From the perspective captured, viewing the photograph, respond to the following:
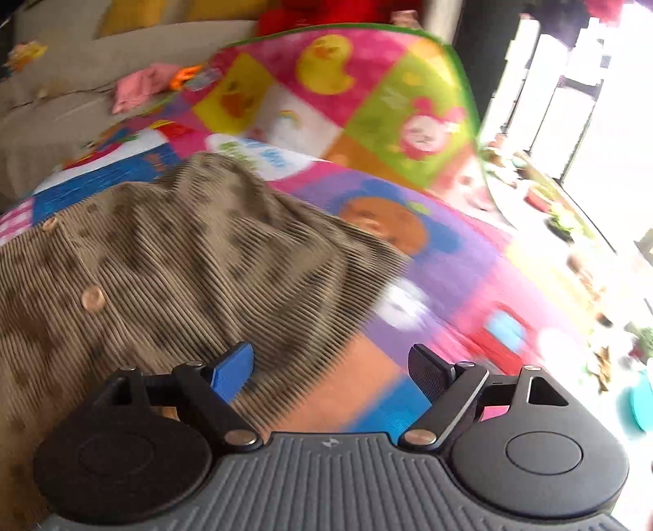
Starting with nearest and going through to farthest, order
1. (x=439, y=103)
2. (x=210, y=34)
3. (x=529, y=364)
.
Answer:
1. (x=529, y=364)
2. (x=439, y=103)
3. (x=210, y=34)

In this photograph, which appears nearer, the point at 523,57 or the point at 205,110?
the point at 205,110

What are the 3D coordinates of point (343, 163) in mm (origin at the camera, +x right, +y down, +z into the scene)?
(23, -215, 546)

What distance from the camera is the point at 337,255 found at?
0.629ft

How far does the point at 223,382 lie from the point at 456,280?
20.8cm

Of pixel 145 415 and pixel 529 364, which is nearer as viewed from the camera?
pixel 145 415

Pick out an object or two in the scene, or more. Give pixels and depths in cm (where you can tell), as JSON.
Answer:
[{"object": "beige sofa", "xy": [60, 103]}, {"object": "garment", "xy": [163, 270]}, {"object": "mat", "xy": [449, 266], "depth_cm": 25.3}]

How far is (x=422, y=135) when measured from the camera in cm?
48.6

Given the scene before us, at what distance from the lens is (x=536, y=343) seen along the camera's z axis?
0.211 meters

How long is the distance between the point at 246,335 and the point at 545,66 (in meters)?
3.626

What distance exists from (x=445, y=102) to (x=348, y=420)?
512 millimetres

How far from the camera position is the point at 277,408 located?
12.5cm

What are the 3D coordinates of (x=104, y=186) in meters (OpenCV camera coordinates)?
(-0.247, -0.099, 0.253)

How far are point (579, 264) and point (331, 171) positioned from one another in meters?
1.738

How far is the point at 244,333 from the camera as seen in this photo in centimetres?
14.2

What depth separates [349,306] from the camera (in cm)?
17.7

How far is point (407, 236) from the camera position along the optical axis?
10.66 inches

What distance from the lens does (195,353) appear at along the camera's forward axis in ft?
0.428
